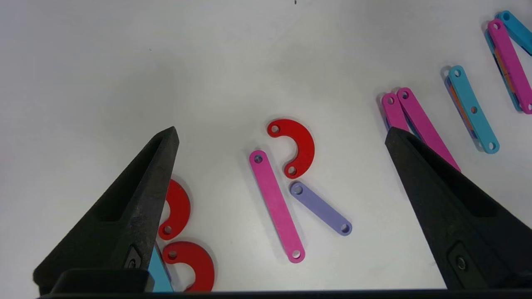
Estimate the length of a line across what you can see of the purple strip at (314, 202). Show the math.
True span ≈ 9.2 cm
Edges: (291, 183), (350, 233)
Span in the image = √((350 - 291)² + (233 - 183)²) = 77 px
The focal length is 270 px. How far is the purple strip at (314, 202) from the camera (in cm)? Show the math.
Depth = focal length × true span / span in the image = 270 × 9.2 / 77 = 32.3 cm
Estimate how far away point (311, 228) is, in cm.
30.8
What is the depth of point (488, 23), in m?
0.348
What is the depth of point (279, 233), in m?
0.292
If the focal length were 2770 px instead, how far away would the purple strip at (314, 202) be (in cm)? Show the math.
Depth = focal length × true span / span in the image = 2770 × 9.2 / 77 = 331.0 cm
